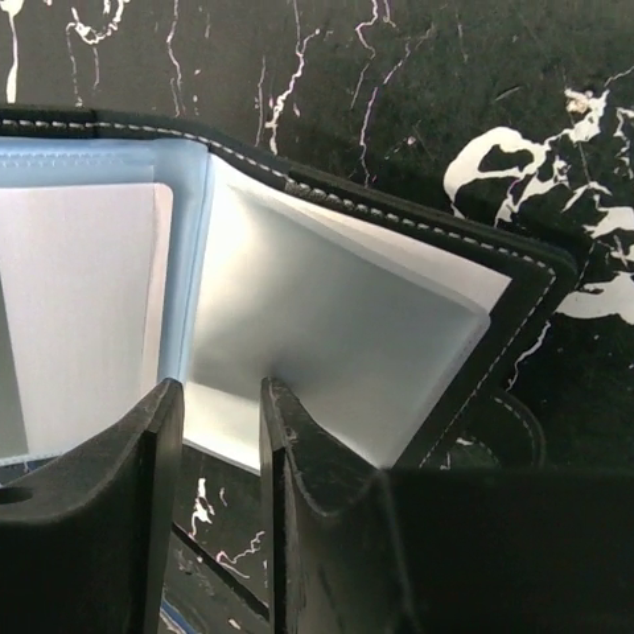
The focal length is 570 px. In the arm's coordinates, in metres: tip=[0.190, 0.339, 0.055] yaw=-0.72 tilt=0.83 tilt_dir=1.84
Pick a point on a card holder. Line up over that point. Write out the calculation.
Card holder: at (58, 256)
Going straight down, the gripper lands at: (234, 380)
Error right in the image ≈ -0.021 m
Error up in the image ≈ 0.039 m
Image right, in the arm's axes = (cos(yaw), sin(yaw)) = (cos(-0.72), sin(-0.72)) = (0.752, -0.659)
Image up, in the arm's axes = (-sin(yaw), cos(yaw)) = (0.659, 0.752)
Move = error right × image right + error up × image up = -0.021 × (0.752, -0.659) + 0.039 × (0.659, 0.752) = (0.010, 0.043) m
Goal = tip + move = (0.190, 0.339) + (0.010, 0.043) = (0.200, 0.382) m
Distance to move = √(0.010² + 0.043²) = 0.044 m
Lined up before moving (within 0.02 m)? 0.044 ≥ 0.02, so no
